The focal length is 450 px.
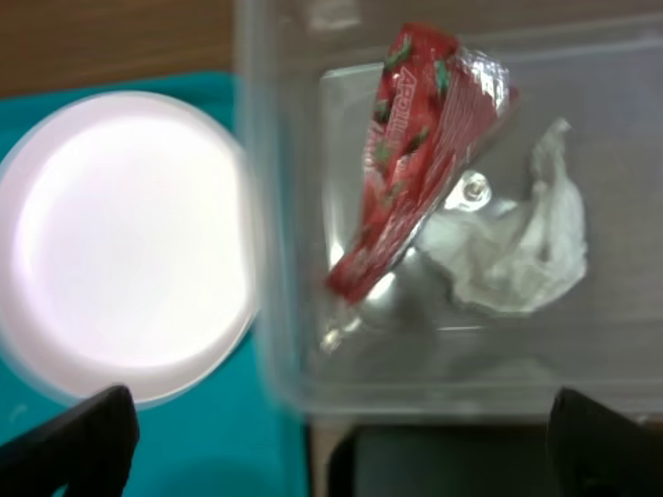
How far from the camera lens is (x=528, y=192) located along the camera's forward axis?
24.5 centimetres

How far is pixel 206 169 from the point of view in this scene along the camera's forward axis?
0.264 m

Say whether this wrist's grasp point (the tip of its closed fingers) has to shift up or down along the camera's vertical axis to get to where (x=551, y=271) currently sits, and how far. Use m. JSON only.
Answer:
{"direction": "up", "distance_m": 0.024}

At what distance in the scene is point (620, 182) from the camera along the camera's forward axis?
0.784 ft

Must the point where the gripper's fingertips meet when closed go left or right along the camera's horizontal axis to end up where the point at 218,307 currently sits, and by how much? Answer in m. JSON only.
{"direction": "left", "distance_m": 0.068}

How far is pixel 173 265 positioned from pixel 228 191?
5.9cm

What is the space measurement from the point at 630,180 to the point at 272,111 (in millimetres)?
206

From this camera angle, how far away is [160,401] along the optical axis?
0.863 ft

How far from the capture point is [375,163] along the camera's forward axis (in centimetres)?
21.3

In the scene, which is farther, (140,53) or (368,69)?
(140,53)

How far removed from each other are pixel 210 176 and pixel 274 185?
3.9 cm

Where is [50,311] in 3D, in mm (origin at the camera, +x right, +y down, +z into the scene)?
(-178, 40, 286)

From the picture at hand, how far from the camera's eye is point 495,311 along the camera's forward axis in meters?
0.234

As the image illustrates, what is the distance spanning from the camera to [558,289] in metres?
0.205

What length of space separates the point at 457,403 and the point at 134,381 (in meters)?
0.189

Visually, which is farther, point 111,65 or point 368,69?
point 111,65

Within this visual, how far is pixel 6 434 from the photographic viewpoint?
296 millimetres

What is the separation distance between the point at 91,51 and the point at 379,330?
0.264 m

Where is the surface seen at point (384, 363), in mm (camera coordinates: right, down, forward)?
(31, 66, 258)

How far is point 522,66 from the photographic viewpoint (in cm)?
24.9

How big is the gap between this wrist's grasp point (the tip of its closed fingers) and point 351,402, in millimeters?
176

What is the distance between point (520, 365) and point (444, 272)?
0.227 ft

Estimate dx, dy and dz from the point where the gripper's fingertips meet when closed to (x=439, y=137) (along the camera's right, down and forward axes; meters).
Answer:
(0.050, -0.087, 0.115)

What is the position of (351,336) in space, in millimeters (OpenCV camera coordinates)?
(12, 51, 260)
